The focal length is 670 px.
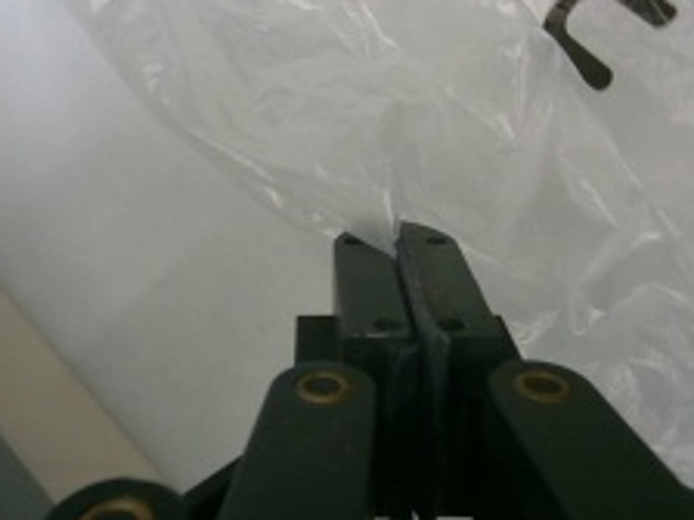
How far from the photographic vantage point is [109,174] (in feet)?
0.584

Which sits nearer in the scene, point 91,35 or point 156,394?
point 156,394

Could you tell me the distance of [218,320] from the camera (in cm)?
16.7

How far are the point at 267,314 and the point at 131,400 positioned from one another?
0.128ft

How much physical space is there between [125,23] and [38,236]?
65 mm

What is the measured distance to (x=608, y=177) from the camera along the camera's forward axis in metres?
0.170

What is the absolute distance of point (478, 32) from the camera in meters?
0.180

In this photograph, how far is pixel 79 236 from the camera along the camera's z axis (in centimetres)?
17.5

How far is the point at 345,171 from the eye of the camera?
0.172 metres

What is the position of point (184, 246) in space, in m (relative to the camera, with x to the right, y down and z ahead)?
(-0.042, -0.004, 0.172)

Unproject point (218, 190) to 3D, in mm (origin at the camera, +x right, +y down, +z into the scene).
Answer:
(-34, -18, 175)

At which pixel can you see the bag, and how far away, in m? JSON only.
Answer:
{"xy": [453, 47], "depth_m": 0.179}

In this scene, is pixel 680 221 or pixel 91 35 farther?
pixel 91 35

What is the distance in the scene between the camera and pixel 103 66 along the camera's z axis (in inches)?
7.29

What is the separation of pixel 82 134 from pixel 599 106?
13.9cm

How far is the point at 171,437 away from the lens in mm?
161

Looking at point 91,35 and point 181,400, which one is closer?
point 181,400

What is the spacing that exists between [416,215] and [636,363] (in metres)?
0.061
